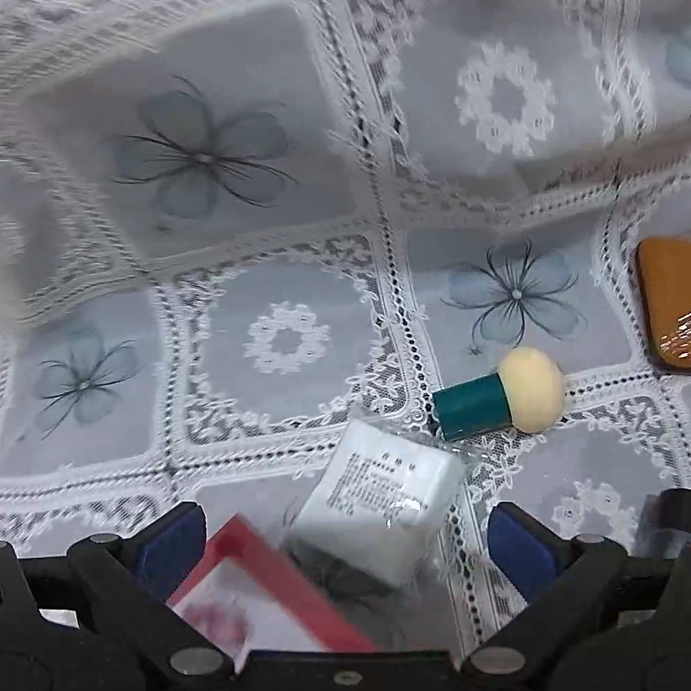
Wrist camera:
**Should the operator aim the camera further right or left to push the teal cylindrical handle out of the frame sooner?**
left

**The teal cylindrical handle would end up on which side, right or left, if the picture were turned through 180°?**
left

